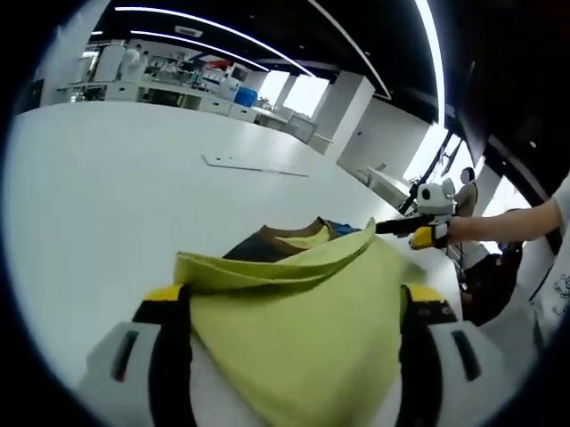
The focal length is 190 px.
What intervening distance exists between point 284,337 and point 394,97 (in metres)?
5.690

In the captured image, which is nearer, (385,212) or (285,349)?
(285,349)

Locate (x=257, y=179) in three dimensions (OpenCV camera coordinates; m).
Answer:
(-0.069, -0.057, 0.361)

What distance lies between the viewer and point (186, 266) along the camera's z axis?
10.9 centimetres

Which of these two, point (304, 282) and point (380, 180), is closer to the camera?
point (304, 282)

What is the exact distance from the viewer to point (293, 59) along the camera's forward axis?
4431 millimetres

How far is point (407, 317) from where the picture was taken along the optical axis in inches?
2.84

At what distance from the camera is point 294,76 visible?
18.350ft

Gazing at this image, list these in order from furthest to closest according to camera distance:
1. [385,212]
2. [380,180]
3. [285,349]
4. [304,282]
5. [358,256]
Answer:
[380,180] → [385,212] → [358,256] → [304,282] → [285,349]

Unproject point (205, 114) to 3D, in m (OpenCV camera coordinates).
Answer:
(-0.400, -0.429, 0.713)

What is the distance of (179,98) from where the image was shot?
2224 millimetres

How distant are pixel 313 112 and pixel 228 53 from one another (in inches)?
155.72

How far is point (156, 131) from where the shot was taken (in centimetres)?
34.1

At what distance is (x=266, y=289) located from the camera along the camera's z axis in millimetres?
153

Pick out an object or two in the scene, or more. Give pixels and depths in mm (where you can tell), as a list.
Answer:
- yellow-green T-shirt [303,329]: 138 mm
- white desk [107,195]

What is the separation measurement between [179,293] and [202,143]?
396 millimetres

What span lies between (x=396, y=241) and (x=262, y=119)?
3.249 m

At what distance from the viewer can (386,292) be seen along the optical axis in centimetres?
22.1
